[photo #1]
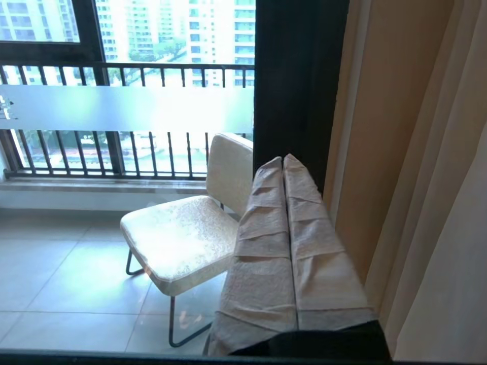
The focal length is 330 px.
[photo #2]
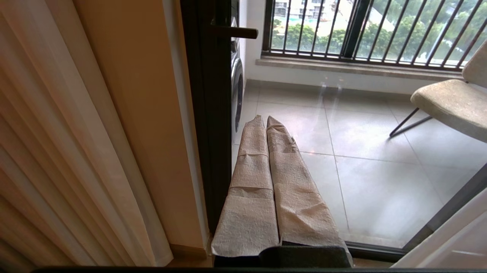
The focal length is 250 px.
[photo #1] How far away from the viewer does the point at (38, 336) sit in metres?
1.47
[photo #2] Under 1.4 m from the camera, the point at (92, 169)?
Yes.
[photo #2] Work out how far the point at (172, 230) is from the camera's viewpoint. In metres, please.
1.02
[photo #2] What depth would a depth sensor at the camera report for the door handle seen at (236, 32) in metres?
0.48
